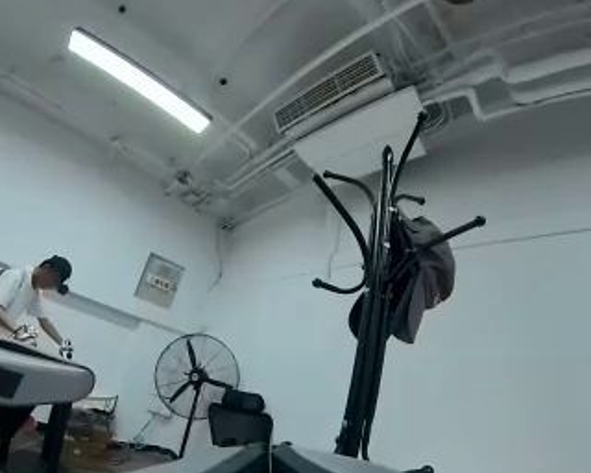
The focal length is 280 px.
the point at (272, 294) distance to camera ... 2.46 metres
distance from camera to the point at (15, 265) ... 1.78 metres
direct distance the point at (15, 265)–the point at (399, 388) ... 3.15 metres
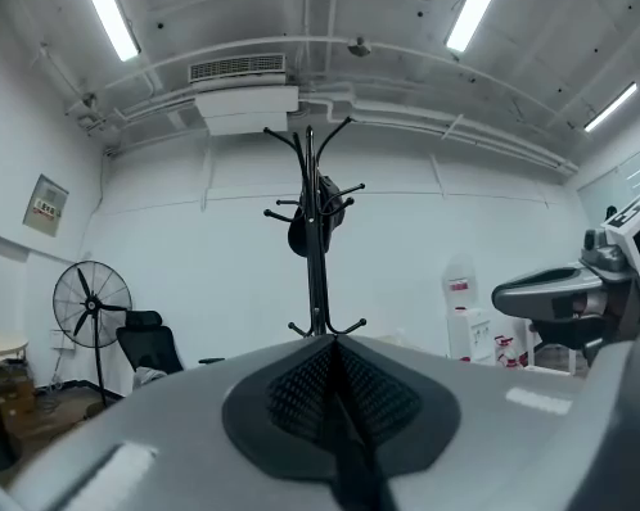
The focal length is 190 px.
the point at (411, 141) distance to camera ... 2.04 metres
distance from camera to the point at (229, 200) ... 1.75 metres
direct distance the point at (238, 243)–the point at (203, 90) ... 1.43 metres
